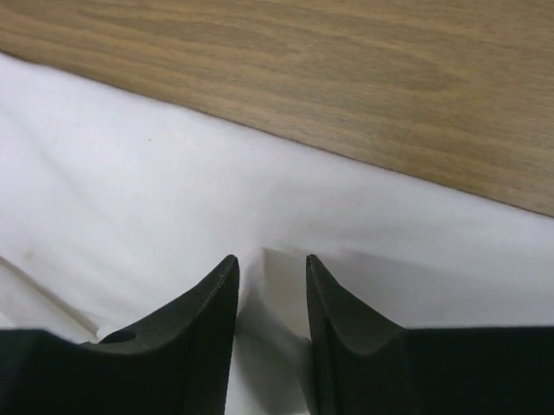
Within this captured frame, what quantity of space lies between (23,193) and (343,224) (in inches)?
8.01

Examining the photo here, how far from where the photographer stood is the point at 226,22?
0.179 meters

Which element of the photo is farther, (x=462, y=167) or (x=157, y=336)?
(x=462, y=167)

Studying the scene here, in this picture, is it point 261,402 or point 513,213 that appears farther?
point 261,402

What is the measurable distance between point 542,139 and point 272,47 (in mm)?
114

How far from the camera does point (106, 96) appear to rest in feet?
0.661

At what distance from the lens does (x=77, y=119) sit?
21.2 cm

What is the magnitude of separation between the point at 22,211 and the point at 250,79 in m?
0.174

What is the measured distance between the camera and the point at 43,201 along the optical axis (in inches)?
9.23

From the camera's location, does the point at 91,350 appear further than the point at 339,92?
No

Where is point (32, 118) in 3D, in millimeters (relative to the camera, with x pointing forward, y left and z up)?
(226, 143, 52)

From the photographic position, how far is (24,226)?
9.60 inches

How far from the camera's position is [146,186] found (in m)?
0.200

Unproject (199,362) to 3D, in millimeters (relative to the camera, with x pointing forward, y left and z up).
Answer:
(78, 16, -32)

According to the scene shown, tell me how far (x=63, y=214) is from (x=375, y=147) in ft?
0.600

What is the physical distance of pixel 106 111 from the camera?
20.3 centimetres

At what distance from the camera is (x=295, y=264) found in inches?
6.78

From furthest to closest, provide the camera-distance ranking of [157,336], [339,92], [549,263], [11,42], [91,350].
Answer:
[11,42], [339,92], [549,263], [157,336], [91,350]

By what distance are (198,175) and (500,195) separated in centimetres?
13.0

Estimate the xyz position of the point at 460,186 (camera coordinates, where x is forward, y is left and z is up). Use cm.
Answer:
(14.5, -7.0, 0.8)

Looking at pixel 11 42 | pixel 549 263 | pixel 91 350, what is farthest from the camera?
pixel 11 42

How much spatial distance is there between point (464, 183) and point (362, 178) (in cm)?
3.8

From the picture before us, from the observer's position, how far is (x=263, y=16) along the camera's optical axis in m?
0.171
